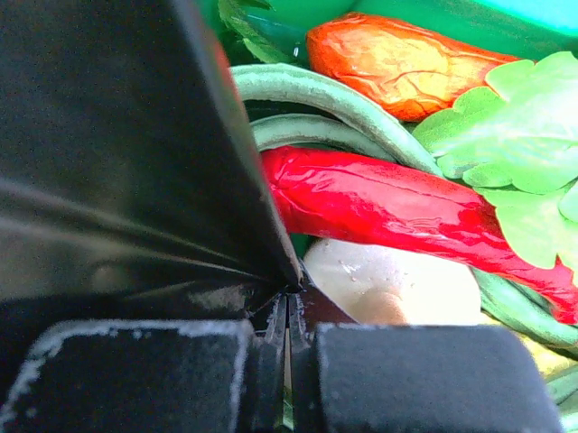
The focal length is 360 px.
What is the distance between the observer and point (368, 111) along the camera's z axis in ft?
0.384

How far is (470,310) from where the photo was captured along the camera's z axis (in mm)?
126

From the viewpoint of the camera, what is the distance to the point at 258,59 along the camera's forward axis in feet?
0.427

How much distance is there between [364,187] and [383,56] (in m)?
0.046

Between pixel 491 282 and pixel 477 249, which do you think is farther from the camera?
pixel 491 282

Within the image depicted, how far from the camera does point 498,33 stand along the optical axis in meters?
0.127

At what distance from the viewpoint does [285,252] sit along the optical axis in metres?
0.109

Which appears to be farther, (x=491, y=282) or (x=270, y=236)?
(x=491, y=282)

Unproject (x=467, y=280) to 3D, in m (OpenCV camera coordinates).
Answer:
(0.063, 0.022, 0.126)

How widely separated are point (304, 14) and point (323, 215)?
8.3 centimetres

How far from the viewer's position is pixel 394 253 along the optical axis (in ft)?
0.398

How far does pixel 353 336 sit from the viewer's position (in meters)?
0.037

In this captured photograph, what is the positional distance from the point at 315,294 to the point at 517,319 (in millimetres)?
93

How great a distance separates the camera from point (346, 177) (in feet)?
0.397

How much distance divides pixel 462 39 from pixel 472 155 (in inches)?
1.77

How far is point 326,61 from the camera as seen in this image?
0.405 ft

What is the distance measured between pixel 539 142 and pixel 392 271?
7.5 cm

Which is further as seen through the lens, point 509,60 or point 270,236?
point 509,60

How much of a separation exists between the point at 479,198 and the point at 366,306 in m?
0.052

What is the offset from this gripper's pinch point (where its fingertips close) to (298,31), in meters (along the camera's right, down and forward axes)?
(0.004, -0.100, 0.000)

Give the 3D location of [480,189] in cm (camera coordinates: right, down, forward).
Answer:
(6.5, -1.1, 12.1)

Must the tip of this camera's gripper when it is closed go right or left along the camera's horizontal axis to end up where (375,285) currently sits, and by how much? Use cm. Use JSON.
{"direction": "right", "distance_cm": 3.0}

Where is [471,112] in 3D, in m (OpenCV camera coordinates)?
(0.065, -0.039, 0.128)

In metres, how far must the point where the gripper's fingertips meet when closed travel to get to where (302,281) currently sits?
0.037
